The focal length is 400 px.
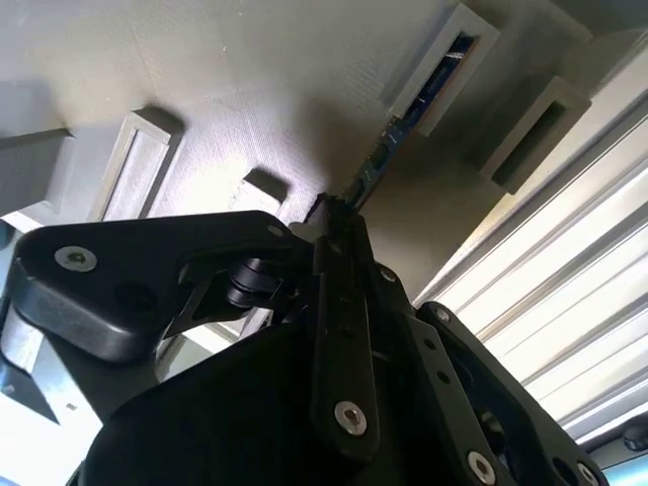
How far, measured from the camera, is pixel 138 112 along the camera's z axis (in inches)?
5.73

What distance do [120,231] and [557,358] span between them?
0.223 meters

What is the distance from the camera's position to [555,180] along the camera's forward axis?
0.173 meters

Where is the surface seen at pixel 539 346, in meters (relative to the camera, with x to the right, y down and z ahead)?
(0.115, 0.056, 0.212)

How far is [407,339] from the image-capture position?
8.7 cm

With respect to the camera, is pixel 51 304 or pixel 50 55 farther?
pixel 50 55

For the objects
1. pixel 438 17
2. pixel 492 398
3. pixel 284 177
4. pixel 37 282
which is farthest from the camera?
pixel 284 177

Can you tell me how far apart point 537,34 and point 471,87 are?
0.027 meters

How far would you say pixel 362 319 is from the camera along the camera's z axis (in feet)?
0.290

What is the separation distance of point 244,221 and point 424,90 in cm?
8.1

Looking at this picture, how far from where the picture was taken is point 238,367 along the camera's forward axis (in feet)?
0.236

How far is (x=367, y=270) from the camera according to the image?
115mm

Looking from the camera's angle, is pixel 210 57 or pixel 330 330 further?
pixel 210 57

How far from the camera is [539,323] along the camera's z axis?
0.205m

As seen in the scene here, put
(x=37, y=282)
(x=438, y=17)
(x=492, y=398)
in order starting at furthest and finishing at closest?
1. (x=438, y=17)
2. (x=492, y=398)
3. (x=37, y=282)

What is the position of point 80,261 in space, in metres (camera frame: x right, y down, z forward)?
(-0.044, 0.004, 0.072)

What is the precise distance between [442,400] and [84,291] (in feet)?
0.214

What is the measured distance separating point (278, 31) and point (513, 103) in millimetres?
89

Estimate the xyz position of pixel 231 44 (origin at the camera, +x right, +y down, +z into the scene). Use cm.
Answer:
(-3.3, -7.1, 14.3)

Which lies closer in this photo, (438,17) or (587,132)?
(438,17)

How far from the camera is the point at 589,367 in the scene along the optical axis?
21.4 cm

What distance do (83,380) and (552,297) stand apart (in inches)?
8.02

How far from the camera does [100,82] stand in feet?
0.488
